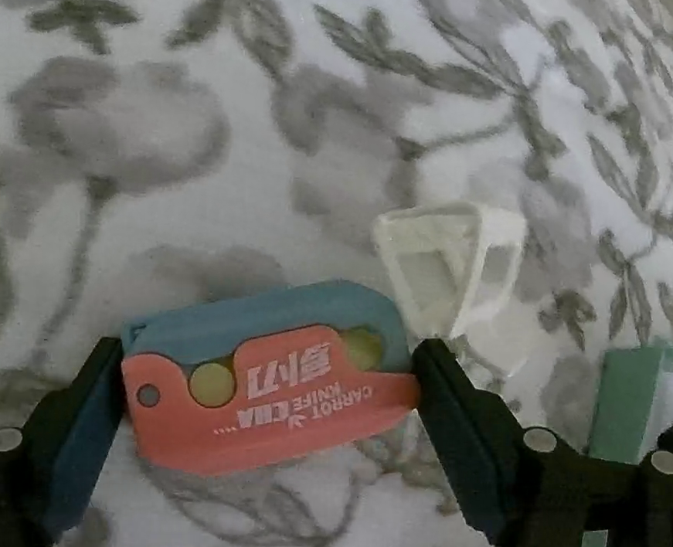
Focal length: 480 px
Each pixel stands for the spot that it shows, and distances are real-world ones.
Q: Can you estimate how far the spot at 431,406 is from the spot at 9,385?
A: 0.107 m
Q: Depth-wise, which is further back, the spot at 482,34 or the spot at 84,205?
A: the spot at 482,34
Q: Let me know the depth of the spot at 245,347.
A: 0.104 m
